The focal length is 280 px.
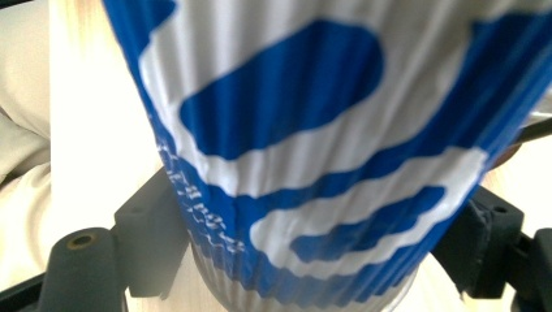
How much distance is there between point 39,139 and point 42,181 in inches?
2.51

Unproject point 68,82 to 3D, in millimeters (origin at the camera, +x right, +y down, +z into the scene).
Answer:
(-146, -52, 198)

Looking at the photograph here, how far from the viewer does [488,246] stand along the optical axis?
0.063m

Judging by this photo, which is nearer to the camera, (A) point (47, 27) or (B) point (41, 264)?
(B) point (41, 264)

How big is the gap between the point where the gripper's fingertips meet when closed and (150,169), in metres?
0.115

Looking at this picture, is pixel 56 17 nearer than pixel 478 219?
No

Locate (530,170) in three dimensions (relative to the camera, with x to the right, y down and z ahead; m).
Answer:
(0.172, 0.010, 0.189)

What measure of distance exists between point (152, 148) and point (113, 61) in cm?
7.3

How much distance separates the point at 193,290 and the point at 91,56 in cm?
17.7

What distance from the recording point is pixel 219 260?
6.5 cm

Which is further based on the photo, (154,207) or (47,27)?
(47,27)

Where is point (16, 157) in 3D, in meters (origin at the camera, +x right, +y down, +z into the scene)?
(-0.242, 0.002, 0.262)

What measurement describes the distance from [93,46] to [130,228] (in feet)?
0.652

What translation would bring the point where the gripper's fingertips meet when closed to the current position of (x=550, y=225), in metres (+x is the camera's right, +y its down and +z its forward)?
(0.168, 0.039, 0.069)

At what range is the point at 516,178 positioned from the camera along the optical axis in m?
0.188

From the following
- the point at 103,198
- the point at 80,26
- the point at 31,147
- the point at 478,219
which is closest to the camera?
the point at 478,219

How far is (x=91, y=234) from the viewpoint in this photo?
0.202 feet

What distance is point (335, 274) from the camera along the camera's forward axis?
0.061 m

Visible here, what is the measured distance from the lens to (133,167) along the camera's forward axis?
18.5 centimetres

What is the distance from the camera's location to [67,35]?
0.680ft

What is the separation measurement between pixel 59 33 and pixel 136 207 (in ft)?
0.710

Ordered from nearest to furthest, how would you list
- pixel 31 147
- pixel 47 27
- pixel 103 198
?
pixel 103 198, pixel 31 147, pixel 47 27

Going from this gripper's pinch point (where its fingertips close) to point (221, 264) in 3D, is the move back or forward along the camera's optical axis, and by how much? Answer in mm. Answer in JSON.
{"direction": "back", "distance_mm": 47}

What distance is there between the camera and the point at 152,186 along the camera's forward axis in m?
0.075

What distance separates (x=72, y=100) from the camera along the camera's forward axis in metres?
0.194

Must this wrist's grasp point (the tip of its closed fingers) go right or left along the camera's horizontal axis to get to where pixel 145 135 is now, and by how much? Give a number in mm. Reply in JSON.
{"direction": "left", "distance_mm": 96}
